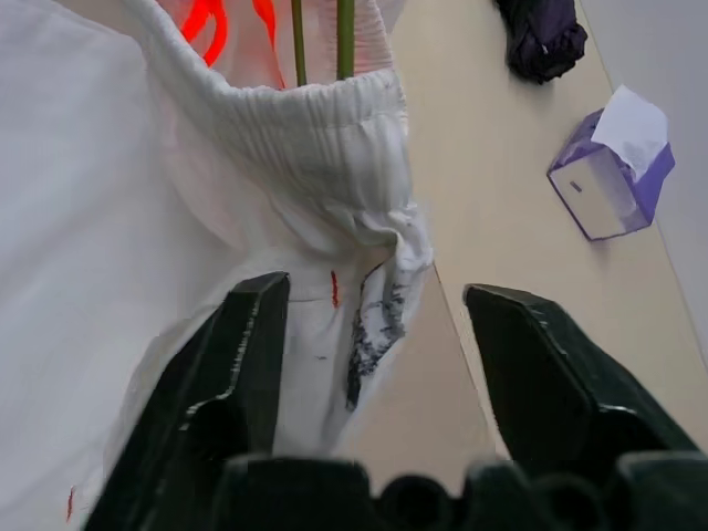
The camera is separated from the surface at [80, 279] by 19.4 centimeters.
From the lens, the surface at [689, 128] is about 49.6 centimeters away.
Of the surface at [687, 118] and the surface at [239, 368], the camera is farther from the surface at [687, 118].
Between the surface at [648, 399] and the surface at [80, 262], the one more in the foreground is the surface at [648, 399].
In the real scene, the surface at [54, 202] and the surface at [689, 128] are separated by 61.2 centimeters, point to point.
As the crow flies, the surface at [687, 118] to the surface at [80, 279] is 61.0 centimeters.
